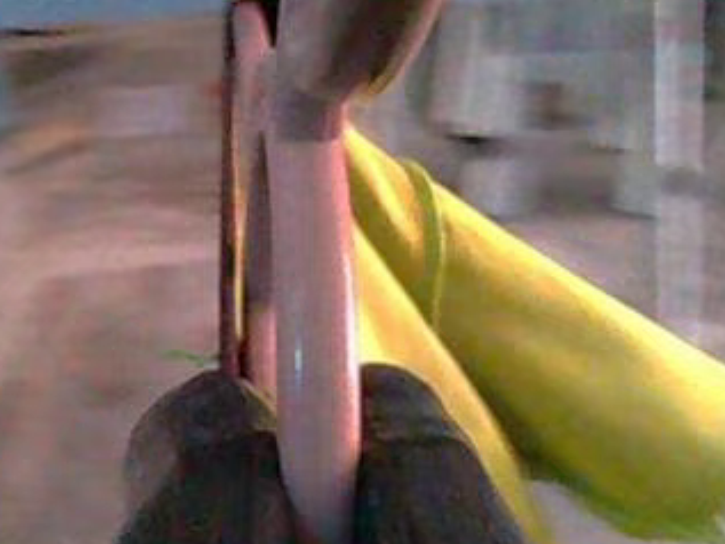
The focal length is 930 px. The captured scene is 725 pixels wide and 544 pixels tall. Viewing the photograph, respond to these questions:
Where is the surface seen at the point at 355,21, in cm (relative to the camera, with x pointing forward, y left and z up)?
(6.8, 0.1, 1.8)

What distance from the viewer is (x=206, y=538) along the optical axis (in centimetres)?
6.2

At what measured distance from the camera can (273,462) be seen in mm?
72

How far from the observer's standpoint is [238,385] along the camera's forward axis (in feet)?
0.272

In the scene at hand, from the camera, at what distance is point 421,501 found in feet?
0.223

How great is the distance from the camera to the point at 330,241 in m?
0.077

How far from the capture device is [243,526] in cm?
6.4

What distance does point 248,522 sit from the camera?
0.210 ft

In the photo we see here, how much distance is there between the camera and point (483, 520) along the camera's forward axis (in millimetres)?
67

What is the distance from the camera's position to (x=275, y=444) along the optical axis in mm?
75
